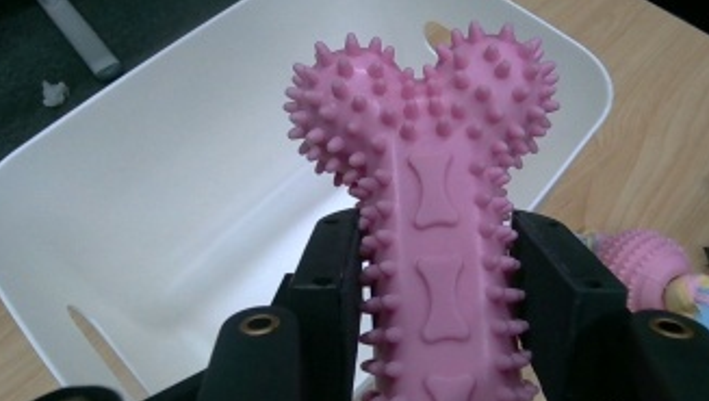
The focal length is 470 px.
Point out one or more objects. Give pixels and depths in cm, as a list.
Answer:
- white bin (148,165): 27.2 cm
- pink spiky bone toy (434,193): 8.8 cm

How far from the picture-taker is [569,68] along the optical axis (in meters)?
0.23

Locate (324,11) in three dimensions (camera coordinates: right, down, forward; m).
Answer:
(-0.018, -0.117, 0.299)

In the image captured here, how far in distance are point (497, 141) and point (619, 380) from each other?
48 millimetres

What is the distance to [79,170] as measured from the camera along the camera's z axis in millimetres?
241

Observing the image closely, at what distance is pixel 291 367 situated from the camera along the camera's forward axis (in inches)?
2.38

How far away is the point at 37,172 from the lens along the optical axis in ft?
0.73

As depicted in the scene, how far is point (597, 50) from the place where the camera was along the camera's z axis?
0.42 m

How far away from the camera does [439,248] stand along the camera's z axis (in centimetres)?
8.3

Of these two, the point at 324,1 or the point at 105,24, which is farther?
the point at 105,24

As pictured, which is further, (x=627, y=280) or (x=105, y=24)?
(x=105, y=24)

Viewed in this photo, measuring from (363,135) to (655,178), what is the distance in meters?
0.35

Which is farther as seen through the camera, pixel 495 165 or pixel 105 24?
pixel 105 24

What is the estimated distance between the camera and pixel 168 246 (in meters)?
0.31

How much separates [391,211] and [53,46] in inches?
62.05

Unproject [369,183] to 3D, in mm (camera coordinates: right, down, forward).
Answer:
(3, -3, 93)

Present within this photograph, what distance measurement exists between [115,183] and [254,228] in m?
0.10

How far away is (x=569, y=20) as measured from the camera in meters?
0.44
